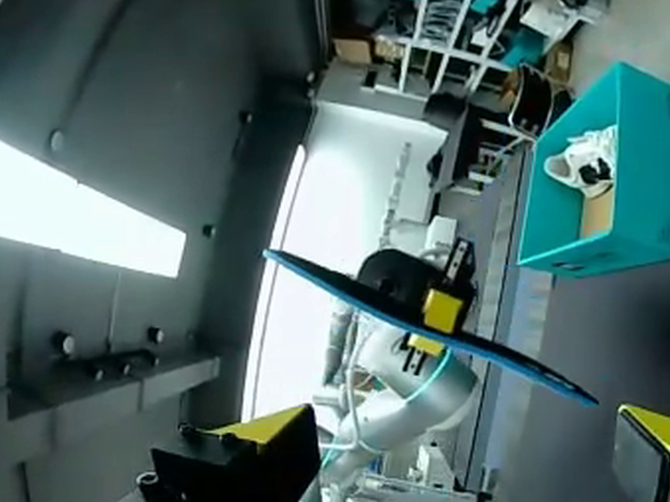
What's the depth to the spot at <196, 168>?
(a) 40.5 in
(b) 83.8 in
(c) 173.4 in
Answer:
(c)
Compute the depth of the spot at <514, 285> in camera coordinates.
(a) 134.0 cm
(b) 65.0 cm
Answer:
(a)
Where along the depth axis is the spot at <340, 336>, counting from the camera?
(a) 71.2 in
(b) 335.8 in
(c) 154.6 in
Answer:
(a)
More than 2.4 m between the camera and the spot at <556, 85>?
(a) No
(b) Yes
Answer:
(a)
